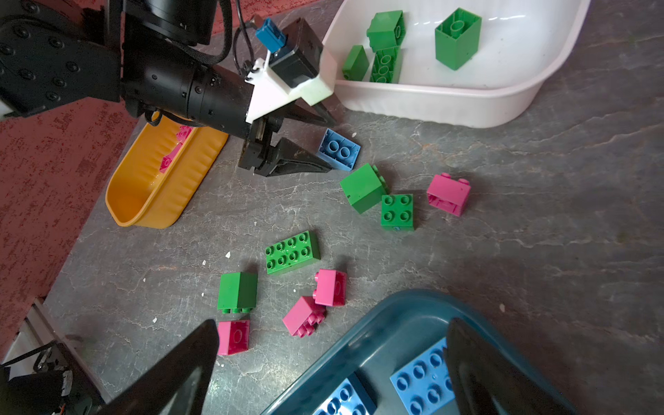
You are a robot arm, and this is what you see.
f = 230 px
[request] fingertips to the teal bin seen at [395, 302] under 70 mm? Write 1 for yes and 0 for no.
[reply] 0
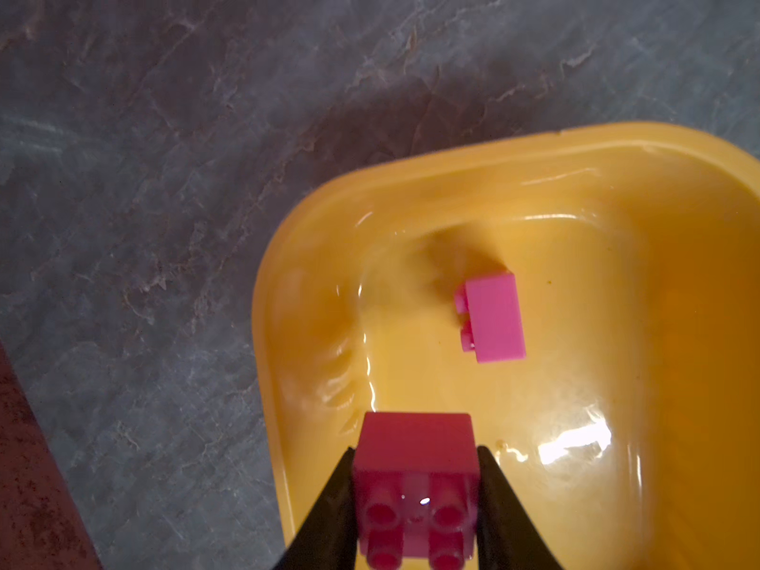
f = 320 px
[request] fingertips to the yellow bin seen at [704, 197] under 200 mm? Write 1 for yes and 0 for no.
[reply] 1
